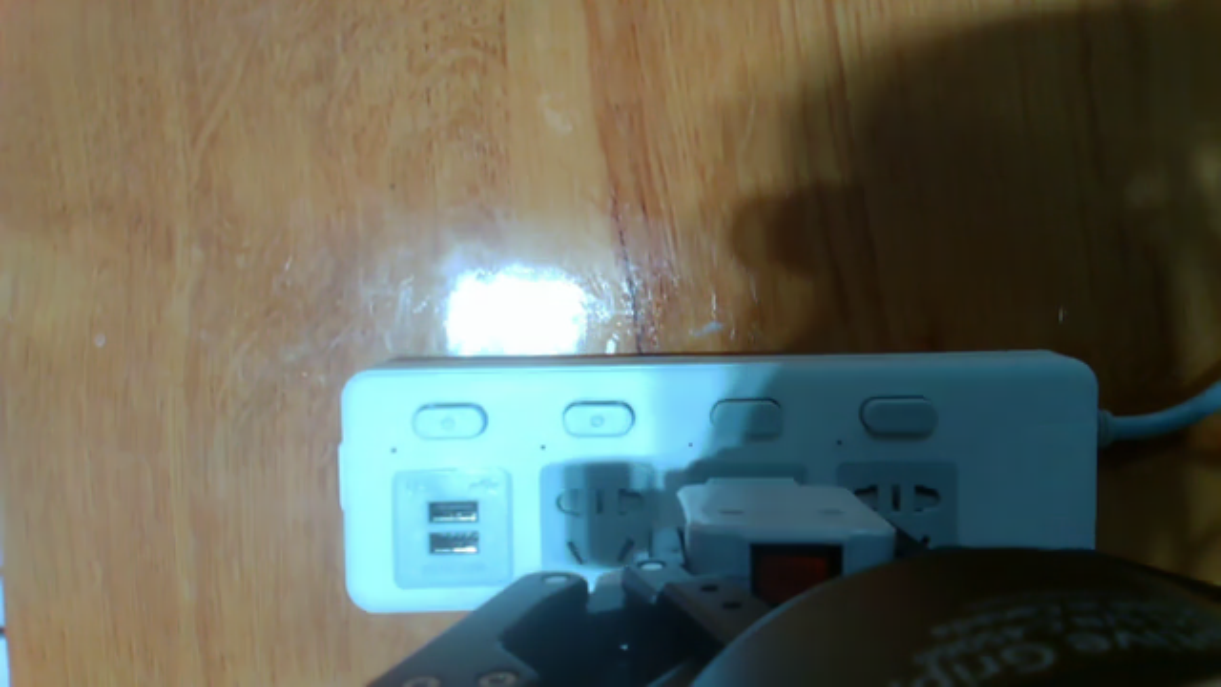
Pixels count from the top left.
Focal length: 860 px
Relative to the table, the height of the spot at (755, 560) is 107 millimeters.
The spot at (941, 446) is 32 millimeters above the table.
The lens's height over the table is 274 millimeters.
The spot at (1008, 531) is 31 millimeters above the table.
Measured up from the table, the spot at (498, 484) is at 31 millimeters.
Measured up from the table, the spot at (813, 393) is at 31 millimeters.
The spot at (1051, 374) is 31 millimeters above the table.
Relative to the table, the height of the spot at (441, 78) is 0 millimeters.
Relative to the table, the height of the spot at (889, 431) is 33 millimeters.
